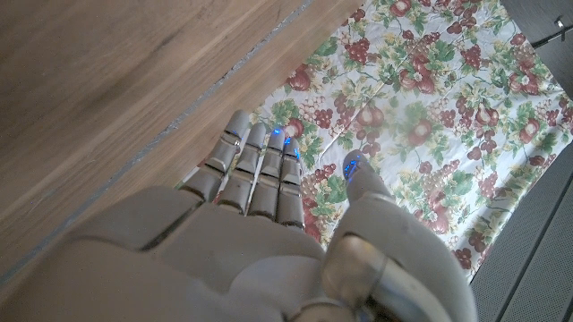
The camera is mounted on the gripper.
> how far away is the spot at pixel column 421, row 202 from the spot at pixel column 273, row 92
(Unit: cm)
54.3 centimetres
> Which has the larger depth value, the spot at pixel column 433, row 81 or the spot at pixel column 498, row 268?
the spot at pixel column 498, row 268
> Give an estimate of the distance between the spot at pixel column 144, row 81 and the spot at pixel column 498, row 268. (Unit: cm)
165.2 centimetres
